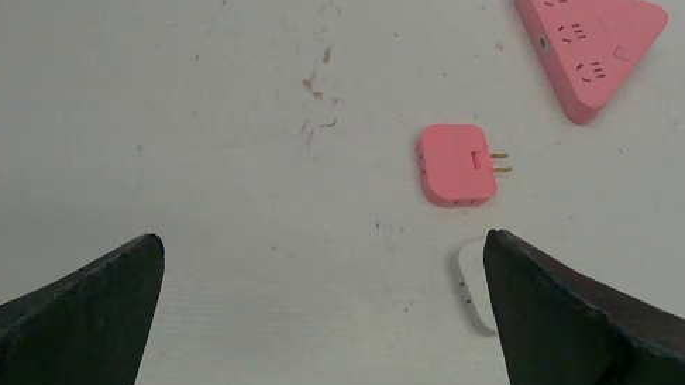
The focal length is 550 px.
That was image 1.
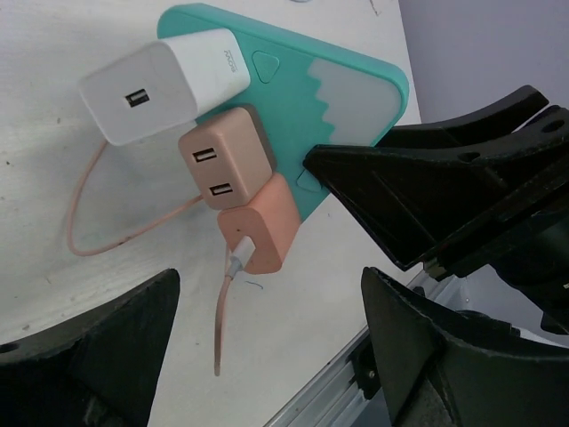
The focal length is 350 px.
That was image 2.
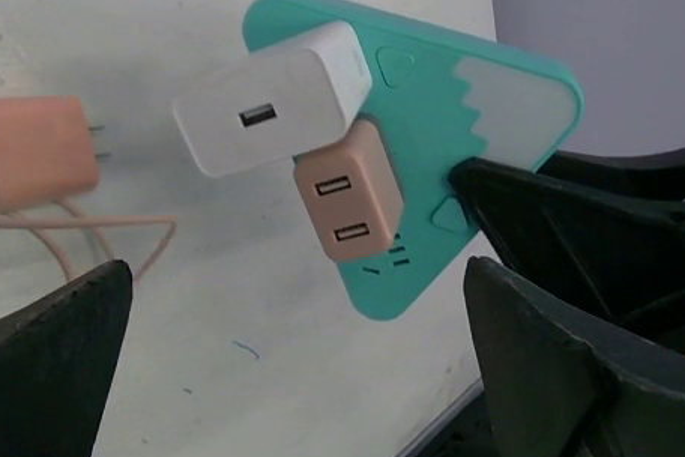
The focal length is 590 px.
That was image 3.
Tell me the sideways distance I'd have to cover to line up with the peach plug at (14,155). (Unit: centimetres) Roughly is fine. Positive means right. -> -11
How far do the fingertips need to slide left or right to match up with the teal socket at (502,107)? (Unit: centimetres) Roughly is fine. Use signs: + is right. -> +7
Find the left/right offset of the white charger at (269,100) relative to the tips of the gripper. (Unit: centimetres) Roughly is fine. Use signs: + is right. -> -1
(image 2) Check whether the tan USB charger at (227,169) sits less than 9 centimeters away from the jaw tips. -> yep
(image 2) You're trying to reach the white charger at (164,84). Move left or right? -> left
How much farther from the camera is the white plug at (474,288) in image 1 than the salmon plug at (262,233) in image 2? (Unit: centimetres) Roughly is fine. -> 21
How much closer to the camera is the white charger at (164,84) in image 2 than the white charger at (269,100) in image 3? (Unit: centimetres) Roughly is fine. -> 4
